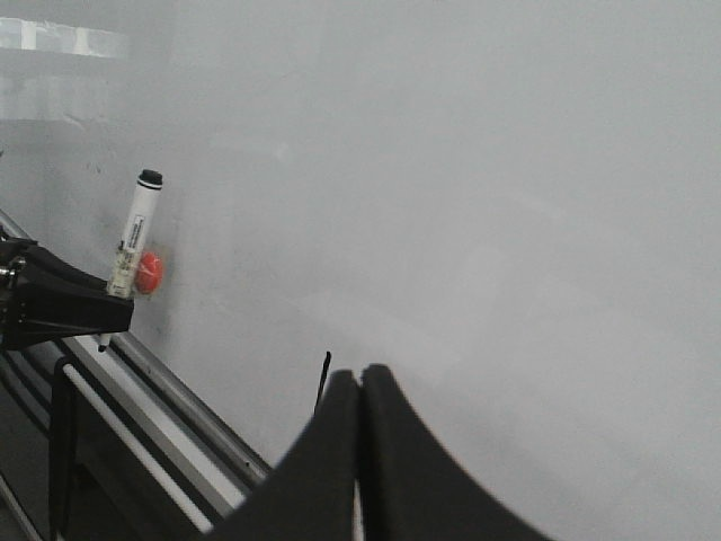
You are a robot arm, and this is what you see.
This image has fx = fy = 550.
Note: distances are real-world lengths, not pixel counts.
Question: Pixel (x=417, y=390) and pixel (x=239, y=454): distance?
Answer: Approximately 17.0 centimeters

Question: Can you tell me which is farther away, pixel (x=448, y=396) or pixel (x=239, y=454)?
Answer: Pixel (x=239, y=454)

Question: For the log: distance between pixel (x=356, y=143) and pixel (x=504, y=317)?
Answer: Approximately 11.1 centimeters

